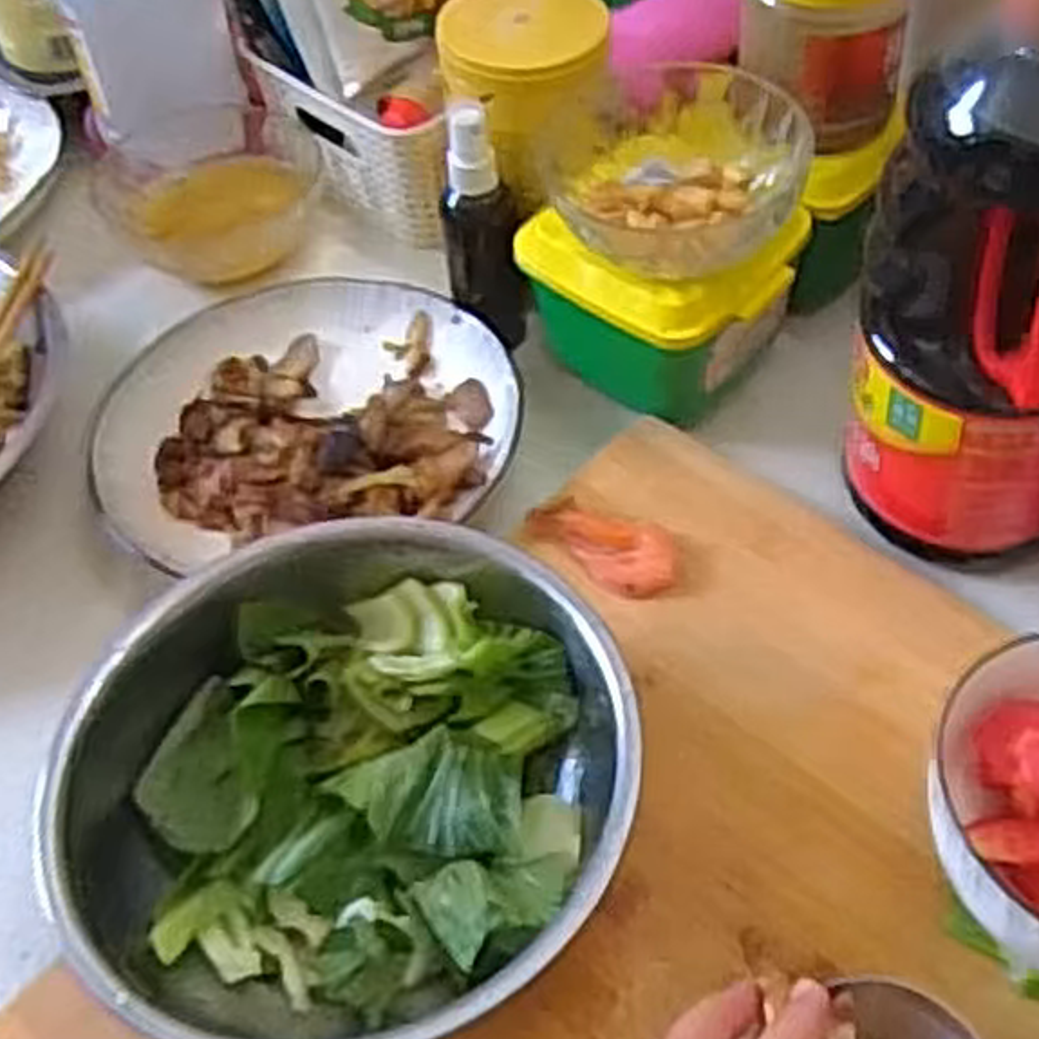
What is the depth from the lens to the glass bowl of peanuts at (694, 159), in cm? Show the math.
Edges: (541, 168), (809, 168)
Actual span parallel to the image plane ≈ 12.7 cm
Span in the image = 809 - 541 = 268 px
Focal length ≈ 1310 px
Distance from the camera = focal length × actual span / span in the image = 1310 × 12.7 / 268 = 62.1 cm
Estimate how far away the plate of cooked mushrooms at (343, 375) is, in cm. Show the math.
Edges: (86, 464), (520, 375)
Actual span parallel to the image plane ≈ 21.8 cm
Span in the image = √((520 - 86)² + (464 - 375)²) = 443 px
Distance from the camera = focal length × actual span / span in the image = 1310 × 21.8 / 443 = 64.5 cm
